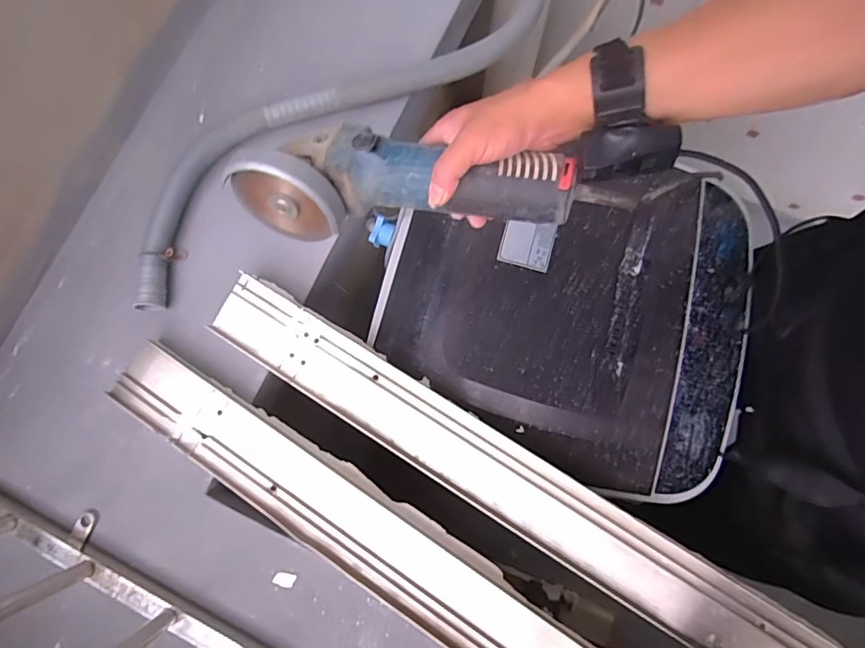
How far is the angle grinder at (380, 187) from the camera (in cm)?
44.5
